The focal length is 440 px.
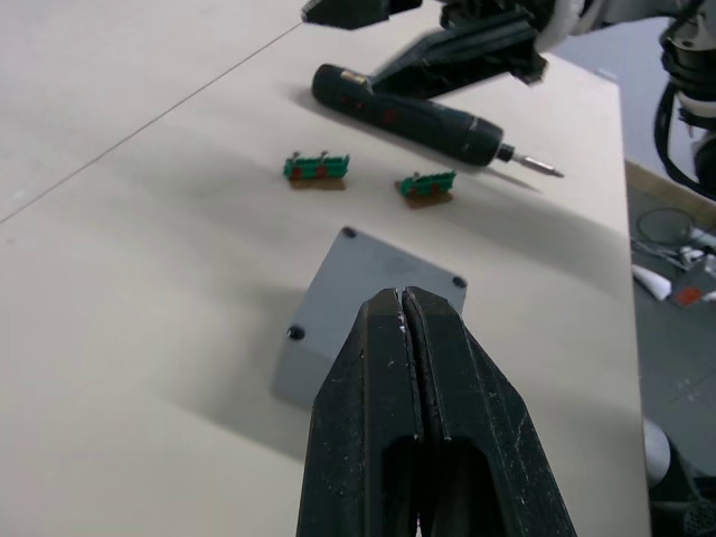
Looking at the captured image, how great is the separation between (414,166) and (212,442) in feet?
0.89

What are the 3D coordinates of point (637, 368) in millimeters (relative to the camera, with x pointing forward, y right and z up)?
(301, 195, -70)

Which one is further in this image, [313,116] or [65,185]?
[313,116]

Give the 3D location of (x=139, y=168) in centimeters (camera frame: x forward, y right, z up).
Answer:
(28.5, -14.3, 6.5)

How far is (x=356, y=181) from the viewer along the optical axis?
0.34m

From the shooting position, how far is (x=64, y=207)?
0.25 meters

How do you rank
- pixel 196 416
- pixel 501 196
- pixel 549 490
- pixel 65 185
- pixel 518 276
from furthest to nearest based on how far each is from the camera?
pixel 501 196 > pixel 518 276 > pixel 65 185 > pixel 196 416 > pixel 549 490

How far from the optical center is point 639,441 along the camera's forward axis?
0.860 feet

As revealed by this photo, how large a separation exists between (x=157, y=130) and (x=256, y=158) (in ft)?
0.24

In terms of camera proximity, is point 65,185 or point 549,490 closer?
point 549,490

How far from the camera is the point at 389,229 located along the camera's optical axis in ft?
1.03

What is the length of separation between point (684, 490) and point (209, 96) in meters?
0.48

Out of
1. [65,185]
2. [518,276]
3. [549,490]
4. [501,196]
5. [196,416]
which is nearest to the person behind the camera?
[549,490]

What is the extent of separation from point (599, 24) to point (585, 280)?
182 mm

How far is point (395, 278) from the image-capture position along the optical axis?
221 millimetres

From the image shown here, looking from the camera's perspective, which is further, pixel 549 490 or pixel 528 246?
pixel 528 246

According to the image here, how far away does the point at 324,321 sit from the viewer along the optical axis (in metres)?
0.19

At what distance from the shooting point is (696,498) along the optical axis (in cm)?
30.4

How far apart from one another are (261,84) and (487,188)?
0.22 meters

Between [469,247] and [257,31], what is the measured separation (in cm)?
31.9

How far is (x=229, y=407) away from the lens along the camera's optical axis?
0.20 metres

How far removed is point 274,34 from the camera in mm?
457

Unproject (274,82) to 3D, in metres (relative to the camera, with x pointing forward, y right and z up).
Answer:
(0.396, -0.075, 0.169)
